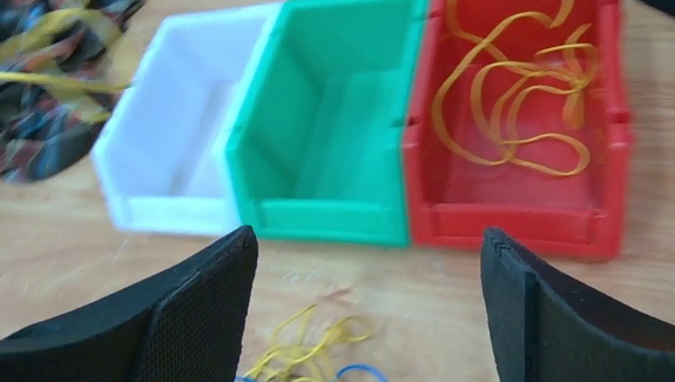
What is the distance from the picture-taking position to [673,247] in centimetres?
27.7

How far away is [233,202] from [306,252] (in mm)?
64

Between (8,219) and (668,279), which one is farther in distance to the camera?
(8,219)

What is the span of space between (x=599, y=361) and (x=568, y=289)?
3.3 centimetres

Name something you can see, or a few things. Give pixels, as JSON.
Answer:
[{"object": "red bin", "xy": [513, 228]}]

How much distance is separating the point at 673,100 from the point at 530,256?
284 millimetres

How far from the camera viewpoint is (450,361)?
0.973 ft

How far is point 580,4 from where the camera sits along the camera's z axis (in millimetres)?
312

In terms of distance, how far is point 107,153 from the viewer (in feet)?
1.293

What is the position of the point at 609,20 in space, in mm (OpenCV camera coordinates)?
(161, -100, 278)

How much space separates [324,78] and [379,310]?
0.212 metres

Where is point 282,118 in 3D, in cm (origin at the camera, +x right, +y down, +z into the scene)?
(-4.0, -5.5, 38.4)

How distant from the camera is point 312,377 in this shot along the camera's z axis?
1.068 feet

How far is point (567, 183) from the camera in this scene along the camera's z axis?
318 millimetres

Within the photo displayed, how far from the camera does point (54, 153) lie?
1.717 feet

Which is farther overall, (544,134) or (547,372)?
(544,134)

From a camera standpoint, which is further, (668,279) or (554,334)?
(668,279)

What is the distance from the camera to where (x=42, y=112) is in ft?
1.793
